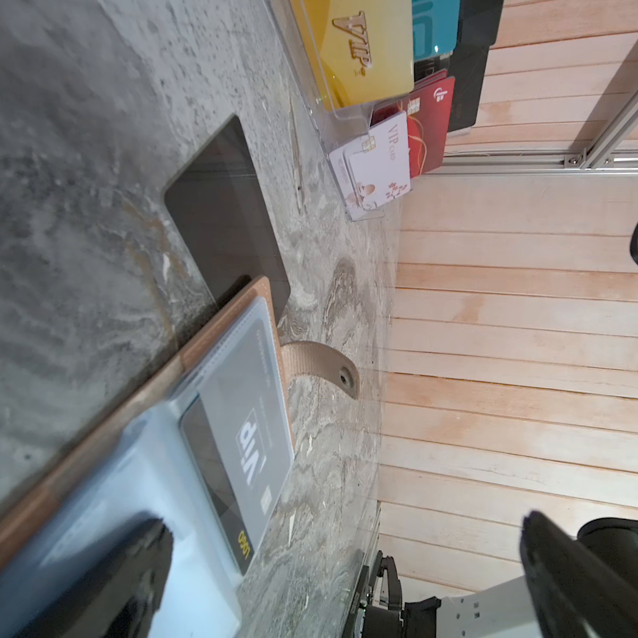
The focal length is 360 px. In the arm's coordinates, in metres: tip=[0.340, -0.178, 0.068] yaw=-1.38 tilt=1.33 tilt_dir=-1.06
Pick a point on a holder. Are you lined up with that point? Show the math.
Holder: pixel (146, 468)
Where the gripper would land, going straight down: (180, 507)
Error right in the image ≈ -0.011 m
Error up in the image ≈ 0.017 m
Image right, in the arm's axes = (cos(yaw), sin(yaw)) = (cos(-1.38), sin(-1.38)) = (0.190, -0.982)
Image up, in the arm's axes = (-sin(yaw), cos(yaw)) = (0.982, 0.190)
Move = error right × image right + error up × image up = -0.011 × (0.190, -0.982) + 0.017 × (0.982, 0.190) = (0.015, 0.014) m
Target = tip + move = (0.340, -0.178) + (0.015, 0.014) = (0.355, -0.164) m
Length of the move = √(0.015² + 0.014²) = 0.021 m
Lined up (within 0.02 m)? 0.021 ≥ 0.02, so no
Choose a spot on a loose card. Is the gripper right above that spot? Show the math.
Loose card: pixel (223, 221)
Where the gripper would land, going straight down: (180, 507)
Error right in the image ≈ 0.038 m
Error up in the image ≈ 0.080 m
Image right, in the arm's axes = (cos(yaw), sin(yaw)) = (cos(-1.38), sin(-1.38)) = (0.190, -0.982)
Image up, in the arm's axes = (-sin(yaw), cos(yaw)) = (0.982, 0.190)
Move = error right × image right + error up × image up = 0.038 × (0.190, -0.982) + 0.080 × (0.982, 0.190) = (0.086, -0.022) m
Target = tip + move = (0.340, -0.178) + (0.086, -0.022) = (0.426, -0.200) m
Length of the move = √(0.086² + (-0.022)²) = 0.089 m
Lined up (within 0.02 m)? 0.089 ≥ 0.02, so no
